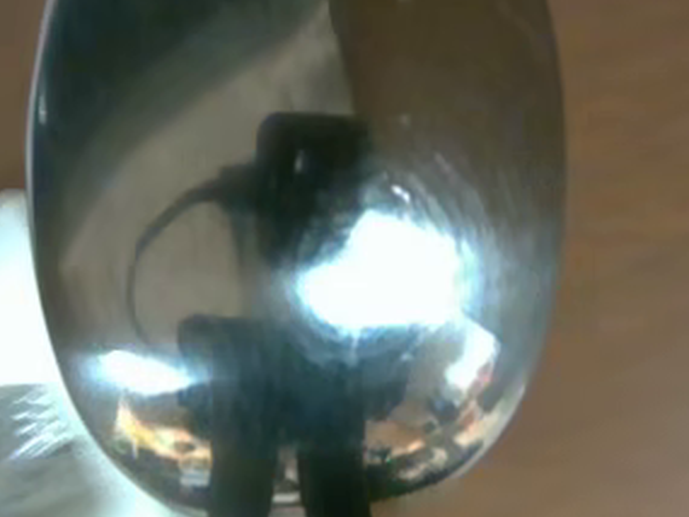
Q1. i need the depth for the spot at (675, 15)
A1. about 27.1 cm

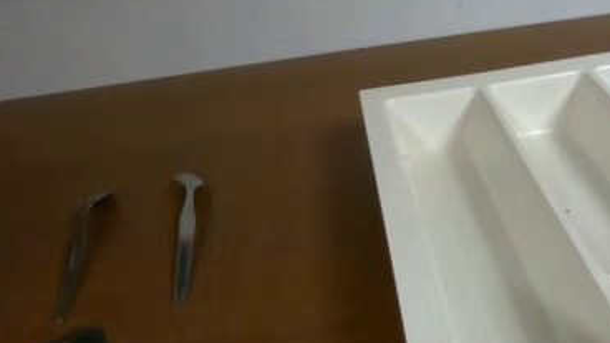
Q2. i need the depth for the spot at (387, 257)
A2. about 33.5 cm

